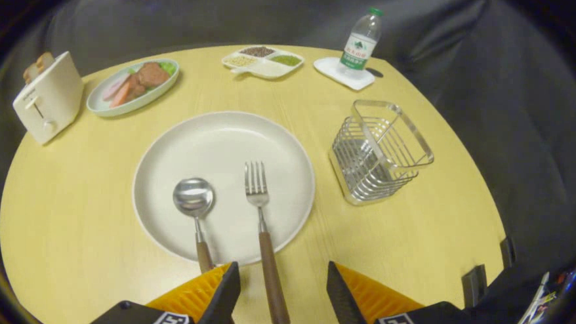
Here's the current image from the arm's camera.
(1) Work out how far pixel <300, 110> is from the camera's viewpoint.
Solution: 34.7cm.
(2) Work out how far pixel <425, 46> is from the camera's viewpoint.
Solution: 68.3cm.
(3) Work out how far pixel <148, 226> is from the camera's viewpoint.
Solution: 16.4cm.
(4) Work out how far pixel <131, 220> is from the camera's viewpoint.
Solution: 18.5cm.
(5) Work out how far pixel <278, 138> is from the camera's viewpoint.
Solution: 26.6cm.
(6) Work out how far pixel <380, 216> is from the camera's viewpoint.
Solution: 24.2cm.
